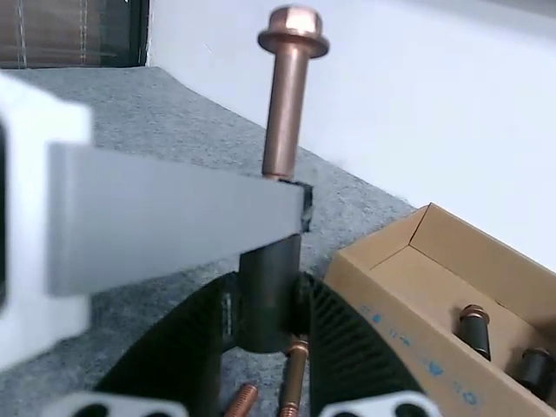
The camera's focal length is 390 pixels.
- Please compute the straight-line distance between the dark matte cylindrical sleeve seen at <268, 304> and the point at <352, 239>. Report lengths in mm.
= 265
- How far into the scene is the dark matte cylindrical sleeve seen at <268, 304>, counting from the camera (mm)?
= 122
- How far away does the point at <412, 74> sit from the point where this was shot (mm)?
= 434
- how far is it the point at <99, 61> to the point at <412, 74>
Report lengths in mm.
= 515
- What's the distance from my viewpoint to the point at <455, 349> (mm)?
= 217
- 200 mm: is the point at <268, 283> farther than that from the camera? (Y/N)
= N
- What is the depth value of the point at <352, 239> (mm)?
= 378
